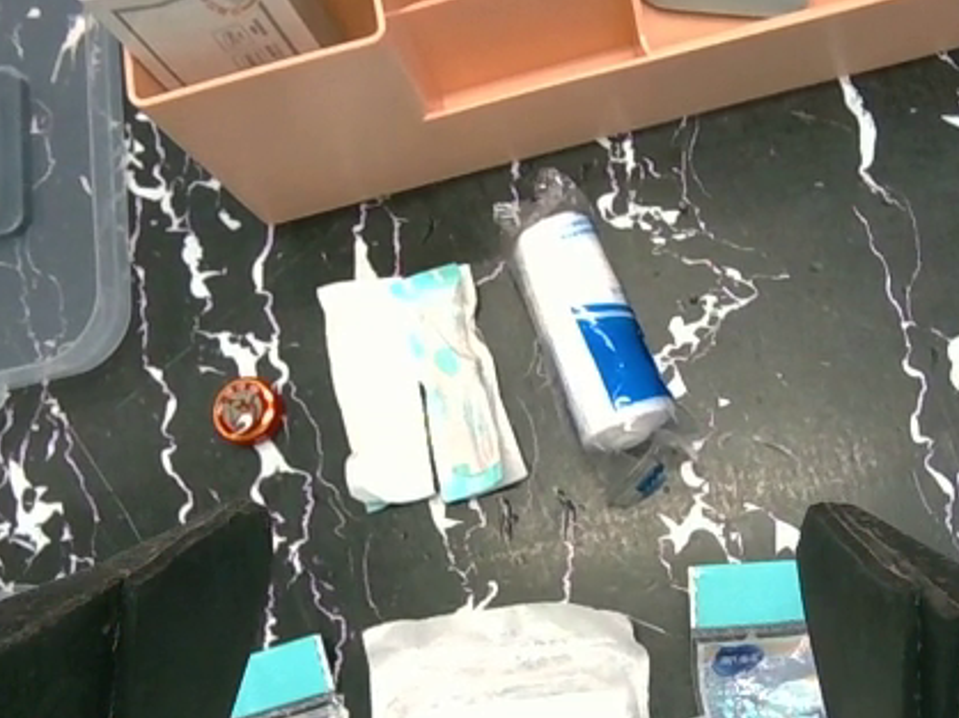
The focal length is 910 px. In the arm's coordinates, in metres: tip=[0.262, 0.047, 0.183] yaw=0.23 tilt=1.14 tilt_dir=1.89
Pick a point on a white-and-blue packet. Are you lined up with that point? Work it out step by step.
White-and-blue packet: pixel (423, 381)
Spot straight below the gripper: (634, 587)
Error right in the image ≈ -0.076 m
Error up in the image ≈ 0.075 m
Image right, in the arm's axes = (cos(yaw), sin(yaw)) = (cos(0.23), sin(0.23)) = (0.974, 0.228)
Image up, in the arm's axes = (-sin(yaw), cos(yaw)) = (-0.228, 0.974)
Move = error right × image right + error up × image up = -0.076 × (0.974, 0.228) + 0.075 × (-0.228, 0.974) = (-0.091, 0.056) m
New position = tip + move = (0.262, 0.047) + (-0.091, 0.056) = (0.171, 0.103) m
Length of the move = √((-0.091)² + 0.056²) = 0.107 m
Lined up (within 0.02 m)? 0.107 ≥ 0.02, so no
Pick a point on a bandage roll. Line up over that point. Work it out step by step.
Bandage roll: pixel (593, 329)
Spot straight below the gripper: (634, 587)
Error right in the image ≈ -0.009 m
Error up in the image ≈ 0.083 m
Image right, in the arm's axes = (cos(yaw), sin(yaw)) = (cos(0.23), sin(0.23)) = (0.974, 0.228)
Image up, in the arm's axes = (-sin(yaw), cos(yaw)) = (-0.228, 0.974)
Move = error right × image right + error up × image up = -0.009 × (0.974, 0.228) + 0.083 × (-0.228, 0.974) = (-0.028, 0.079) m
New position = tip + move = (0.262, 0.047) + (-0.028, 0.079) = (0.234, 0.126) m
Length of the move = √((-0.028)² + 0.079²) = 0.084 m
Lined up already (within 0.02 m)? 0.084 ≥ 0.02, so no
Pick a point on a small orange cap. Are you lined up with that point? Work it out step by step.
Small orange cap: pixel (248, 411)
Spot straight below the gripper: (634, 587)
Error right in the image ≈ -0.143 m
Error up in the image ≈ 0.066 m
Image right, in the arm's axes = (cos(yaw), sin(yaw)) = (cos(0.23), sin(0.23)) = (0.974, 0.228)
Image up, in the arm's axes = (-sin(yaw), cos(yaw)) = (-0.228, 0.974)
Move = error right × image right + error up × image up = -0.143 × (0.974, 0.228) + 0.066 × (-0.228, 0.974) = (-0.154, 0.032) m
New position = tip + move = (0.262, 0.047) + (-0.154, 0.032) = (0.108, 0.079) m
Length of the move = √((-0.154)² + 0.032²) = 0.157 m
Lined up (within 0.02 m)? 0.157 ≥ 0.02, so no
